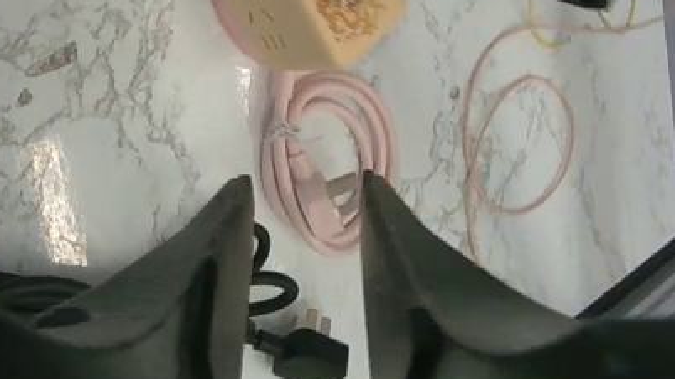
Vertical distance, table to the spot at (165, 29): 0.0 in.
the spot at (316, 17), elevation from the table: 3.4 in.
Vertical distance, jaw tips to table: 7.5 in.
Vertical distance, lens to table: 12.1 in.
